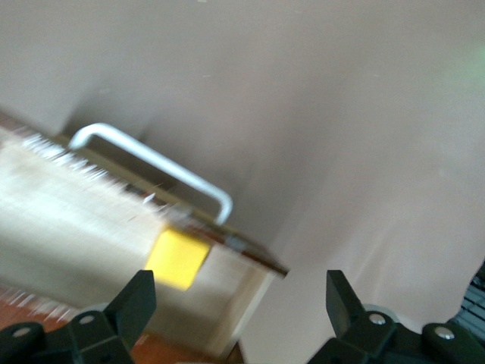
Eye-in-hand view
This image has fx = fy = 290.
I'd like to know the width of the yellow block at <176, 259>. [centimetres] No need to be exact. Tell me briefly.
5 cm, roughly.
From where this photo was taken, how far away is the yellow block at <176, 259>, in centimetres? No need to be exact. Tell me briefly.
Around 30 cm.
What depth would a depth sensor at the camera report for the handle at <107, 132>, in centimetres? No need to be exact. Answer in a sentence.
The camera is 30 cm from the handle at <107, 132>.
